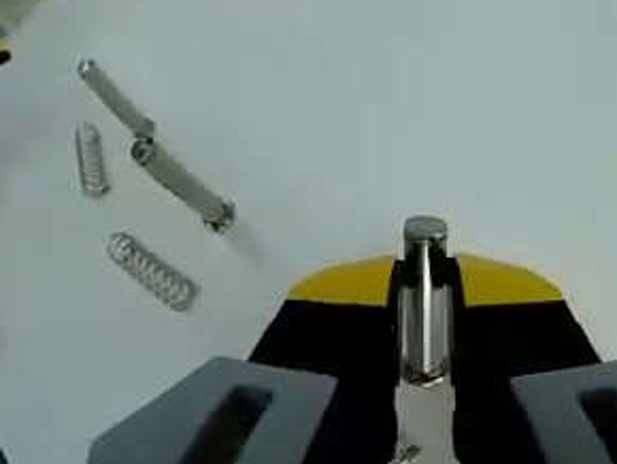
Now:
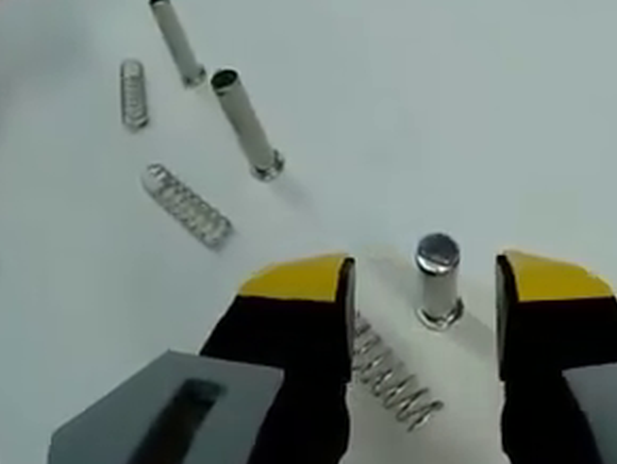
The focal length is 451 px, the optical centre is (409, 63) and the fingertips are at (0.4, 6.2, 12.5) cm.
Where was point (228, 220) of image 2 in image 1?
[191, 280]
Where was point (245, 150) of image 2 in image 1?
[193, 207]
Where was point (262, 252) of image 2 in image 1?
[230, 304]
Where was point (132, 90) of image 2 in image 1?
[90, 156]
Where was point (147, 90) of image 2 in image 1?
[104, 154]
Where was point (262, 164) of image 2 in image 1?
[213, 217]
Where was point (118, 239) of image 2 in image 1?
[98, 313]
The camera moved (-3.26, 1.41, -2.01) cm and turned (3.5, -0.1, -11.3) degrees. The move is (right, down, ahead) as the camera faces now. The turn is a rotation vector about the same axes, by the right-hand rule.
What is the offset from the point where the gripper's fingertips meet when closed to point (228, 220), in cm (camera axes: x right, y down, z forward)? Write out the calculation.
In image 1: (191, 280)
Lens distortion: too large to triangulate
Estimated depth ≈ 17.6 cm
Right of the camera ≈ -7.8 cm
Down from the camera ≈ 6.8 cm
From the fingertips = (right, down, depth) − fingertips = (-7.8, 6.8, 17.6) − (0.4, 6.2, 12.5) = (-8.2, 0.6, 5.1) cm
Between the fingers? no
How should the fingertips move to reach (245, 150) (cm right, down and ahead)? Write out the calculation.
In image 1: (193, 207)
Lens distortion: too large to triangulate
Estimated depth ≈ 18.2 cm
Right of the camera ≈ -7.0 cm
Down from the camera ≈ 3.7 cm
From the fingertips = (right, down, depth) − fingertips = (-7.0, 3.7, 18.2) − (0.4, 6.2, 12.5) = (-7.4, -2.5, 5.7) cm
Between the fingers? no
